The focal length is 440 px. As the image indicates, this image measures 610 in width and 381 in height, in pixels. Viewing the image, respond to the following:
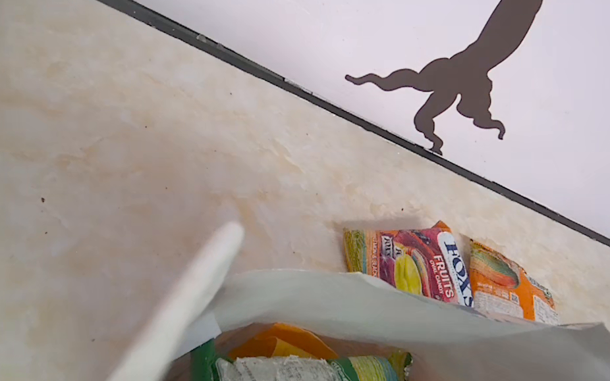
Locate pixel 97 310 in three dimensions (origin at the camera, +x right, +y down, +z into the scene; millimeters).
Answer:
(-171, 92, 337)

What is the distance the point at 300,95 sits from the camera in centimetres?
62.5

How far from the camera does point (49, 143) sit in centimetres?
38.5

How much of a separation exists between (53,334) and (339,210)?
0.33 metres

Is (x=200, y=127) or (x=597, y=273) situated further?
(x=597, y=273)

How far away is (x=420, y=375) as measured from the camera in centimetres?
28.7

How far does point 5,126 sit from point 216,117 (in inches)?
8.45

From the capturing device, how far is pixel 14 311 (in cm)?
30.5

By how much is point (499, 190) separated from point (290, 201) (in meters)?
0.41

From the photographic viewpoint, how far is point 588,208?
2.635 ft

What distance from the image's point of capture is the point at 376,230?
54.5 centimetres

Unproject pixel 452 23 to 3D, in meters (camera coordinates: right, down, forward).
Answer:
(0.168, -0.182, 0.575)

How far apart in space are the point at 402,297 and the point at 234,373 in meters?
0.08

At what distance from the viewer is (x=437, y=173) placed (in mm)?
660

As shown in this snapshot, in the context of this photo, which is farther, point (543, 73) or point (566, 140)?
point (566, 140)

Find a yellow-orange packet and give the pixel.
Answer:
(261,339)

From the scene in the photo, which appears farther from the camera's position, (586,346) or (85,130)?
(85,130)

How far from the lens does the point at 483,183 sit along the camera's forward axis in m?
0.74
